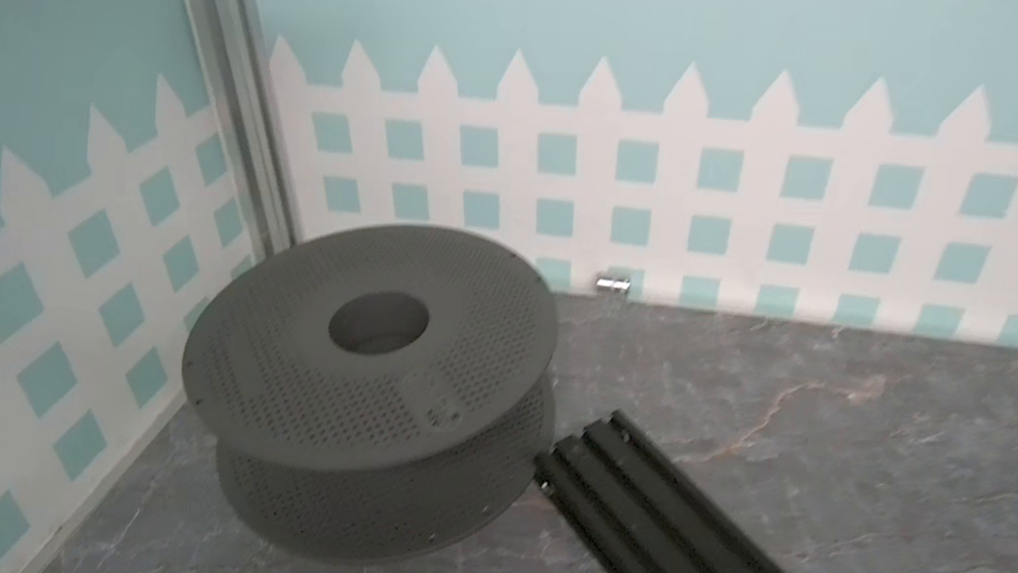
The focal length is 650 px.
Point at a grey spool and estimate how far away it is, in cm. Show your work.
Location: (370, 387)
Opposite edges: (213, 435), (556, 346)
Apparent span = √((556 - 213)² + (435 - 346)²) = 354 px
True span ≈ 16.6 cm
Distance = focal length × true span / apparent span = 650 × 16.6 / 354 = 30.5 cm
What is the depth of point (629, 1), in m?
0.425
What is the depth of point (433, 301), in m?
0.373
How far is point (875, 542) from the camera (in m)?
0.330
